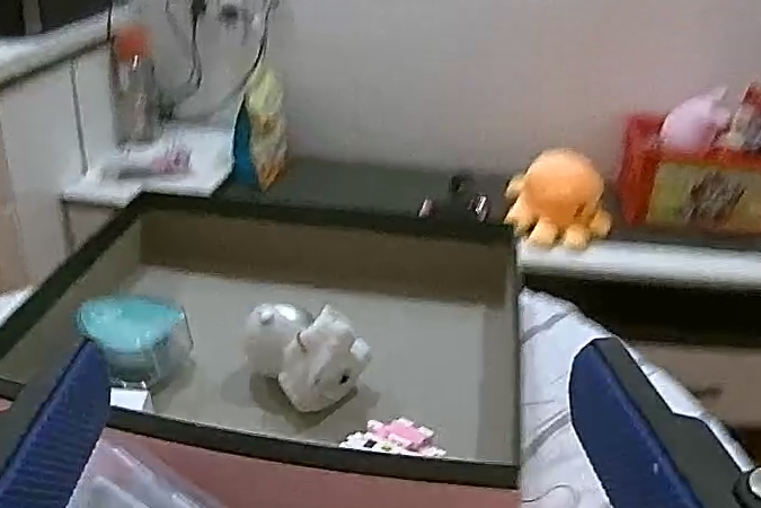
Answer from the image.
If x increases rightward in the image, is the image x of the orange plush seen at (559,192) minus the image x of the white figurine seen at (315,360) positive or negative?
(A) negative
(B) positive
(B) positive
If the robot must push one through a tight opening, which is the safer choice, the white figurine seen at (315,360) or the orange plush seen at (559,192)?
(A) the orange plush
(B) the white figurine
(B) the white figurine
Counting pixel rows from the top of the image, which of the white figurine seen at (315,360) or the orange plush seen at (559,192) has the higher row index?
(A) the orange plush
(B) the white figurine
(B) the white figurine
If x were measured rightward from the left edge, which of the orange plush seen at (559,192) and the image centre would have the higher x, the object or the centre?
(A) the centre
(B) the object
(B) the object
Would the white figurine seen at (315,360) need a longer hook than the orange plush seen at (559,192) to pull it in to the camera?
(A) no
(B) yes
(A) no
